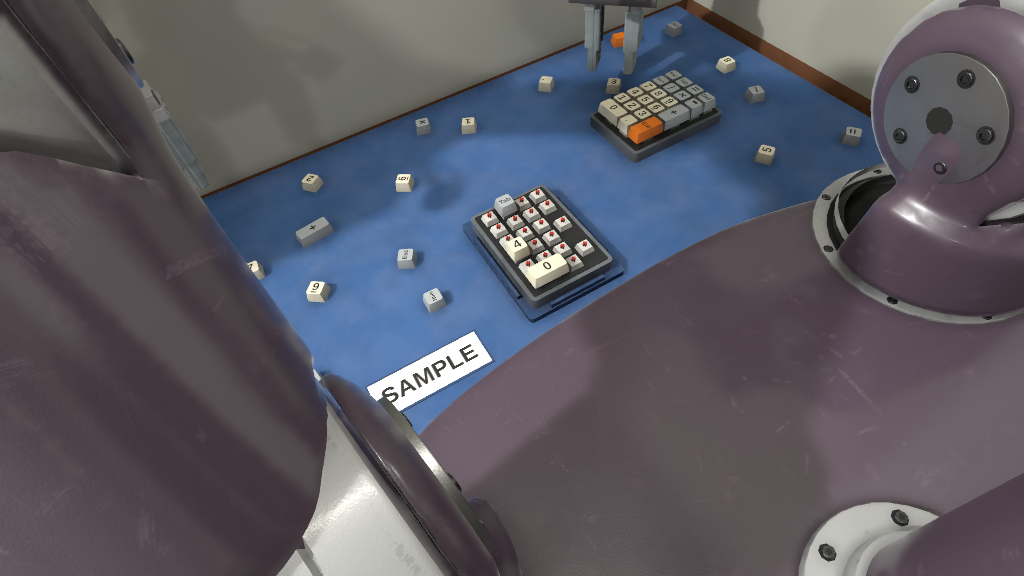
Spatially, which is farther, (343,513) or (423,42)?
(423,42)

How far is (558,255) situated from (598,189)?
0.450 ft

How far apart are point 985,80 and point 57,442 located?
326mm

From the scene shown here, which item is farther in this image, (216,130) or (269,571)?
(216,130)

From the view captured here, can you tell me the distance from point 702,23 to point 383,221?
543 millimetres

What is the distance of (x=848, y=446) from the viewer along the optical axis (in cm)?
27.6

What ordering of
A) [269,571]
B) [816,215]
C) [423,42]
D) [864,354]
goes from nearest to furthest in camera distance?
[269,571], [864,354], [816,215], [423,42]

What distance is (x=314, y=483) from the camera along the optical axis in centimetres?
12.5

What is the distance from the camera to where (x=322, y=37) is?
61.3 centimetres

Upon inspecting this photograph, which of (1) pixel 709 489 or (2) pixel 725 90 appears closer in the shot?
(1) pixel 709 489

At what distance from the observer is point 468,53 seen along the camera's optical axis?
28.24 inches

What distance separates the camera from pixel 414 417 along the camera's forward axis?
1.540 ft

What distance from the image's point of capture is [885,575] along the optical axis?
20.8 cm

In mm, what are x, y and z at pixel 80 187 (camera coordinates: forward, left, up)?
(98, 75, 18)

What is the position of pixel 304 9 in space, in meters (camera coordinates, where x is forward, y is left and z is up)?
(0.585, 0.217, 0.291)

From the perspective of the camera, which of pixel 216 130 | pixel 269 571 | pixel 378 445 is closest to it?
pixel 269 571

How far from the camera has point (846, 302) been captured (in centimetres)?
32.5

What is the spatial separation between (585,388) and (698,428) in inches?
2.41

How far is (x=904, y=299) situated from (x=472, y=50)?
578 millimetres

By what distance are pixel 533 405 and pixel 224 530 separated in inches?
8.14

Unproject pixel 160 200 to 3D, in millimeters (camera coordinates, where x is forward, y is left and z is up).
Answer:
(113, 71, 18)

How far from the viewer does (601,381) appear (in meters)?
0.309

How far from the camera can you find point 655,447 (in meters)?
0.284
